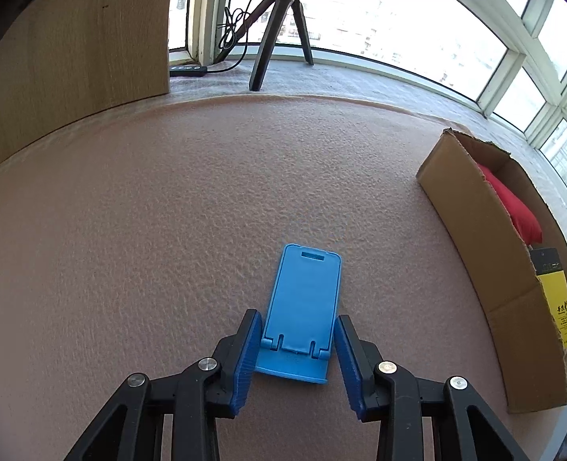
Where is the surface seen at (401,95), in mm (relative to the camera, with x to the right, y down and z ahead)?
(227, -278, 395)

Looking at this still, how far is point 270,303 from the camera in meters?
0.122

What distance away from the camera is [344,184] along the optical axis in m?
0.193

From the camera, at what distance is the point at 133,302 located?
117mm

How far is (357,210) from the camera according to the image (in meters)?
0.179

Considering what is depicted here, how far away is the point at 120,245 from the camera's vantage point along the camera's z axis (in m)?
0.135

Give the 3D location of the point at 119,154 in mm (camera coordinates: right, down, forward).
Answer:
(-152, -74, 183)

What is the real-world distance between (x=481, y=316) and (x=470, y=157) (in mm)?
129

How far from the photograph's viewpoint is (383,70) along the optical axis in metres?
0.447

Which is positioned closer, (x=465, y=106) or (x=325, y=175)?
(x=325, y=175)

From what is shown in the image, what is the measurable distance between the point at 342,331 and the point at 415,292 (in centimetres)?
7.9

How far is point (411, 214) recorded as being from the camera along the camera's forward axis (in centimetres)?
18.8

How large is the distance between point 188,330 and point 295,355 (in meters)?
0.057

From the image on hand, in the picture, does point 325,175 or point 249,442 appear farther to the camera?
point 325,175

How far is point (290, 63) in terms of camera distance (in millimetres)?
380

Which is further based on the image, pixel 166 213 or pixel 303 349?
pixel 166 213

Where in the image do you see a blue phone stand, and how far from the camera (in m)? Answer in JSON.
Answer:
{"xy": [303, 314], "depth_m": 0.120}

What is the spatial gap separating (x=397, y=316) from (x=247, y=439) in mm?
114
